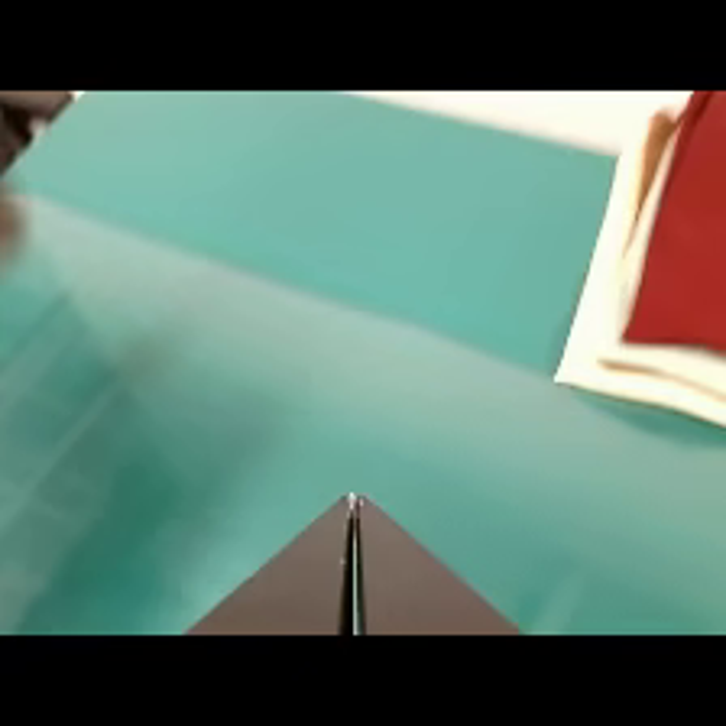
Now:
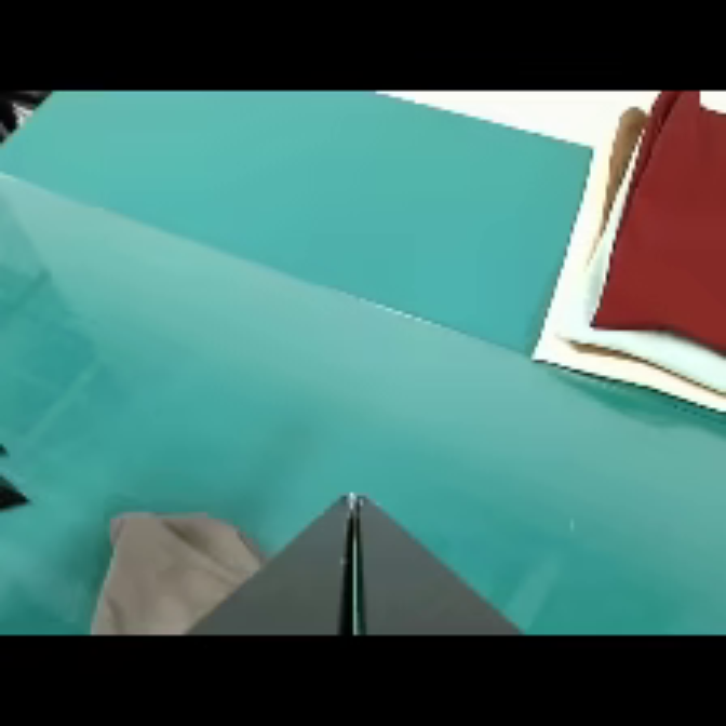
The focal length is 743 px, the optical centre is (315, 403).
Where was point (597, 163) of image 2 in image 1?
[625, 167]
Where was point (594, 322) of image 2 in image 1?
[625, 338]
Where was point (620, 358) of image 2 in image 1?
[653, 376]
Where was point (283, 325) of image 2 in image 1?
[292, 342]
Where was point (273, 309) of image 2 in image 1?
[282, 325]
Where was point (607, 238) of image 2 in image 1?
[638, 245]
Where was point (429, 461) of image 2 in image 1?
[446, 489]
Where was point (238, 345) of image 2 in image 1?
[244, 363]
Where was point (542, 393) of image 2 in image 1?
[568, 415]
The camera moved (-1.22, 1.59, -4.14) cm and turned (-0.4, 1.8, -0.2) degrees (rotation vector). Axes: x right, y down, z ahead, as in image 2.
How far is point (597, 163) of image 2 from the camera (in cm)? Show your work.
Match in image 1: (625, 167)
Lens distortion: small
Without the rotation = (625, 167) rotated by (0.4, -1.8, 0.2) degrees = (599, 165)
Parallax in x = 599 - 597 = 2 px, too small to triangulate
Estimated depth ≈ 91.1 cm
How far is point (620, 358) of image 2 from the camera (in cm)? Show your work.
Match in image 1: (653, 376)
Lens distortion: small
Without the rotation = (653, 376) rotated by (0.4, -1.8, 0.2) degrees = (625, 372)
Parallax in y = 372 - 358 = 14 px
Pixels from centre = 372 - 403 = -31 px
Depth = (focal length × move down - pixels from centre × move ahead) / parallax = (743 × 1.59 - (-31) × (-4.14)) / 14 = (1181.37 - 128.34) / 14 = 1053.03 / 14 = 75.2 cm
